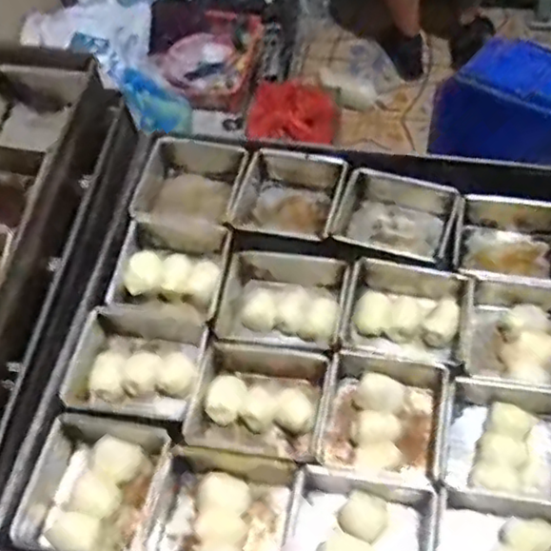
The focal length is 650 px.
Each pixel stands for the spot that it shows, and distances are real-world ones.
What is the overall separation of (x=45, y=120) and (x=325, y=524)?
1.719 feet

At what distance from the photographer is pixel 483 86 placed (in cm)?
130.6

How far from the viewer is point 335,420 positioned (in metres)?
0.55

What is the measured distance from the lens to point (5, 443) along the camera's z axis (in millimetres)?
529

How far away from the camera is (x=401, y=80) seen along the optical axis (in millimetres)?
2311

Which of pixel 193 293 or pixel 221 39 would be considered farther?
pixel 221 39

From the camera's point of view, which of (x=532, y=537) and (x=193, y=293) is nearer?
(x=532, y=537)

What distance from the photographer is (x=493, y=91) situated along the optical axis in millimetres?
1297

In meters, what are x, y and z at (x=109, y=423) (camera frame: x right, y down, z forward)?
(-0.134, 0.124, 0.525)

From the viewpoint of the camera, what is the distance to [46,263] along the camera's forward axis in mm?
613

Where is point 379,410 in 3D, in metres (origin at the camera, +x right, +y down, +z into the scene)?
(0.089, 0.119, 0.541)

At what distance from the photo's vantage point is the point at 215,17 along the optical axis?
224.8cm

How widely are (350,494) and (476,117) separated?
103.6 centimetres

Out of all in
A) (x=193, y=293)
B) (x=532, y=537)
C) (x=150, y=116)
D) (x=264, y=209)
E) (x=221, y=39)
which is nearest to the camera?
(x=532, y=537)

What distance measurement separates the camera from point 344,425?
550 millimetres

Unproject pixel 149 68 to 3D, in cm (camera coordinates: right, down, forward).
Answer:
(-35.1, -56.3, 203.0)

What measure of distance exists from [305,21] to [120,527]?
6.900 ft

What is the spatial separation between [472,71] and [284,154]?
77.4cm

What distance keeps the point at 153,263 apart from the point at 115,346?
8.9 centimetres

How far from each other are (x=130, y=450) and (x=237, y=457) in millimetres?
102

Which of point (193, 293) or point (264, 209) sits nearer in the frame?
point (193, 293)

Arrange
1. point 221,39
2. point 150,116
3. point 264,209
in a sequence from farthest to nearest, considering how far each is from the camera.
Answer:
point 221,39
point 150,116
point 264,209

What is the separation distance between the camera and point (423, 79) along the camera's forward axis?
2286 millimetres
